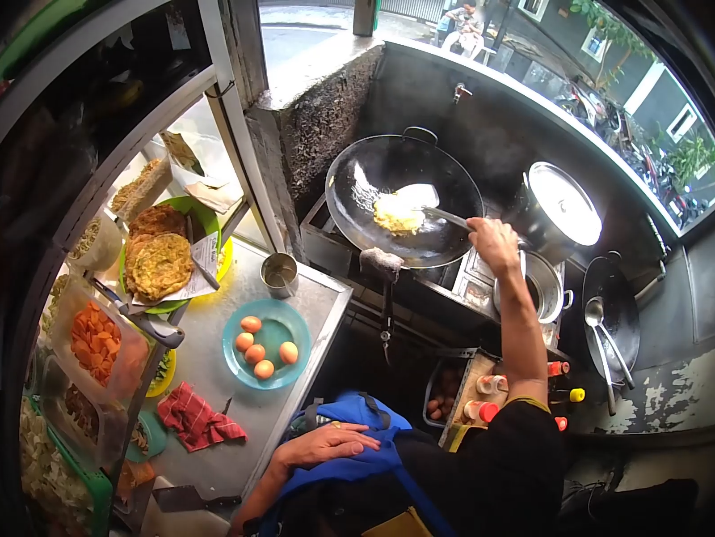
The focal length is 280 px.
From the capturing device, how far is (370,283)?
927 mm

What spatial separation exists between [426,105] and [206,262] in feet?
2.664

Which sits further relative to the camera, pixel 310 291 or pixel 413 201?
pixel 413 201

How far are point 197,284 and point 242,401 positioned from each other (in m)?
0.388

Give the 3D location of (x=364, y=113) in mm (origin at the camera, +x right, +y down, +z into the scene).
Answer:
(28, -567, 893)

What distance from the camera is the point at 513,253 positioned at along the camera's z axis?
39.6 centimetres

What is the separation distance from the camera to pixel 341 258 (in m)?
0.844

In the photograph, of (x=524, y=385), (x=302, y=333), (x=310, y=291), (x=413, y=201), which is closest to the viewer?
(x=524, y=385)

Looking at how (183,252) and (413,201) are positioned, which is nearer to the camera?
(183,252)

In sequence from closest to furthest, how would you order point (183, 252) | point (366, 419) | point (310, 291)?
point (183, 252)
point (366, 419)
point (310, 291)

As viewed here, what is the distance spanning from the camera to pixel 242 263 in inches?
27.97

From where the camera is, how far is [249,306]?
2.175 feet

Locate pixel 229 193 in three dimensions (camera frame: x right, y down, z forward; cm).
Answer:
(-22.5, -13.3, 43.5)

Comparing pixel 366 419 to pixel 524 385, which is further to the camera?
pixel 366 419

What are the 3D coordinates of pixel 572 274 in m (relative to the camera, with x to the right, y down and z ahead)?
(0.851, 0.014, 0.843)

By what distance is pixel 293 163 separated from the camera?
65.3cm

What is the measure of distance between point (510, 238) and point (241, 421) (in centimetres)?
71.8

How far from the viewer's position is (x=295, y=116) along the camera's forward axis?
54.5 cm

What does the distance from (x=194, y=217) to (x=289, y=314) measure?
1.103 ft

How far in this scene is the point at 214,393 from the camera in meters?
0.583

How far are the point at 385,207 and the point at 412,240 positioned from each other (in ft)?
0.476

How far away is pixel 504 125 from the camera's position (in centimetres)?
68.1

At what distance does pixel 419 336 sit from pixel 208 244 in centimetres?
125.6
